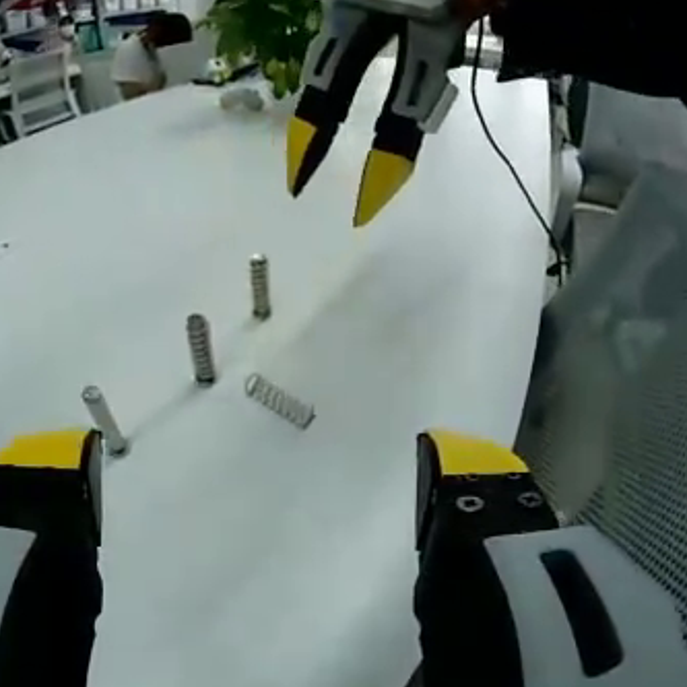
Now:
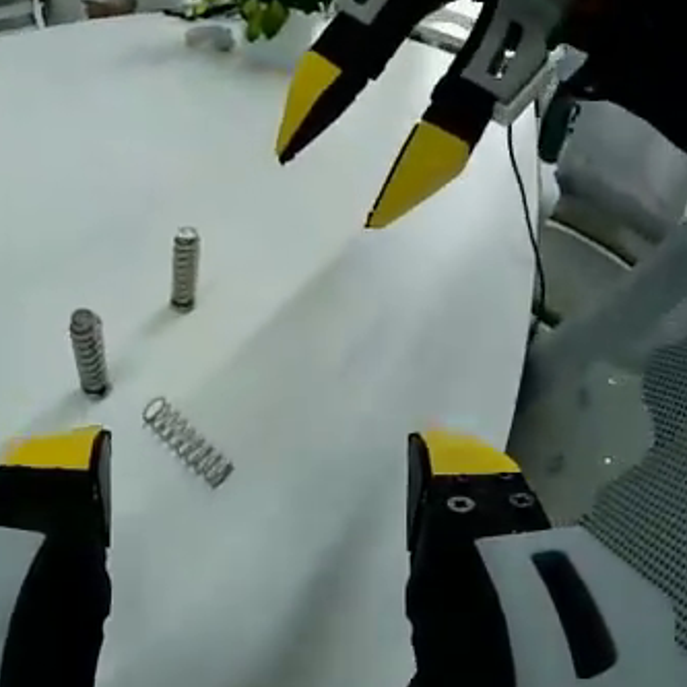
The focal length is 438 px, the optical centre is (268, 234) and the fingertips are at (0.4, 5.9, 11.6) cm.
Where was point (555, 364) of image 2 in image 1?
[565, 316]
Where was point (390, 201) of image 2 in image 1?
[365, 206]
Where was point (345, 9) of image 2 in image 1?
[309, 82]
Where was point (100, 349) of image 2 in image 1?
[209, 344]
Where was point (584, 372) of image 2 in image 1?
[587, 314]
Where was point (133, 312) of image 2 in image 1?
[225, 321]
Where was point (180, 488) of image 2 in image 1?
[277, 433]
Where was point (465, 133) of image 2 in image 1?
[403, 151]
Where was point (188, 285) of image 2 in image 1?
[264, 294]
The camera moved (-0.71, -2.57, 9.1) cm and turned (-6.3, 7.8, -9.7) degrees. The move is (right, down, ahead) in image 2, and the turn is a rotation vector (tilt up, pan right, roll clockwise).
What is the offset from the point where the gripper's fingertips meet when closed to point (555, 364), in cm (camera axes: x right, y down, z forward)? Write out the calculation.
Same point in image 1: (565, 316)
Lens distortion: large, but it has little effect on this depth
Without the rotation = (565, 316) rotated by (6.3, -7.8, 9.7) degrees = (468, 302)
Disparity in x = 468 - 555 = -87 px
Pixels from centre = 468 - 268 = 200 px
Depth = (focal length · move right - pixels from centre · move ahead) / disparity = (438 · (-0.71) - 200 · 9.1) / (-87) = (-310.98 - 1820) / (-87) = -2130.98 / (-87) = 24.5 cm
Right of the camera ≈ 19.8 cm
Down from the camera ≈ 9.0 cm
Offset = (right, down, depth) - fingertips = (19.8, 9.0, 24.5) - (0.4, 5.9, 11.6) = (19.4, 3.1, 12.9) cm
If I closed now, would that point be between the fingertips? no
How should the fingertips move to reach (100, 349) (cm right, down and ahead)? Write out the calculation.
Same point in image 1: (209, 344)
Lens distortion: too large to triangulate
Depth ≈ 19.6 cm
Right of the camera ≈ -8.2 cm
Down from the camera ≈ 5.6 cm
Offset = (right, down, depth) - fingertips = (-8.2, 5.6, 19.6) - (0.4, 5.9, 11.6) = (-8.6, -0.3, 8.0) cm
If I closed now, would that point be between the fingertips? no
